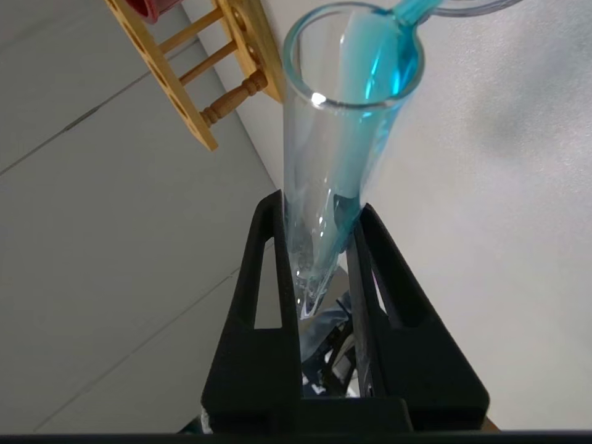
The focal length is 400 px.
**Question:** What depth does the camera see the spot at [177, 381] at? In centimeters, please. No need to be exact. Just the number.
**Answer:** 86

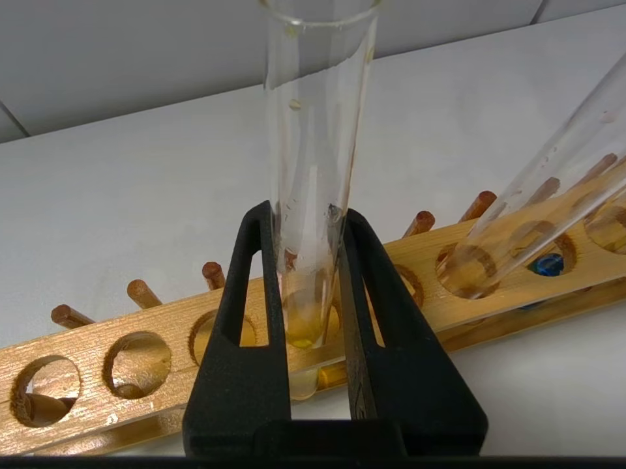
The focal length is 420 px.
**Question:** What depth does the camera see the wooden rack at [151, 326] at? In centimeters, please. No need to be exact. Just the number.
**Answer:** 14

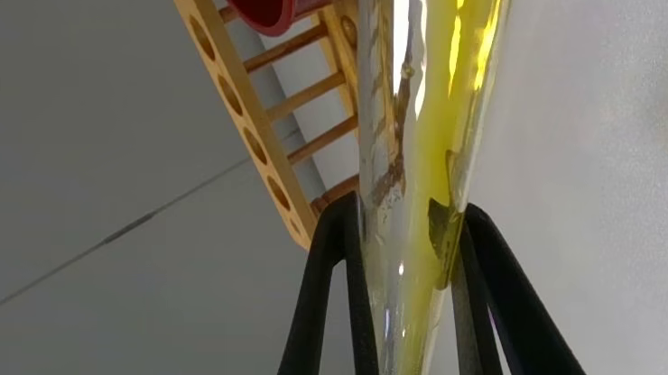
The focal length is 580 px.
**Question:** What depth does the camera see the spot at [163, 30] at? In centimeters, please. No need to be exact. Just the number.
**Answer:** 47

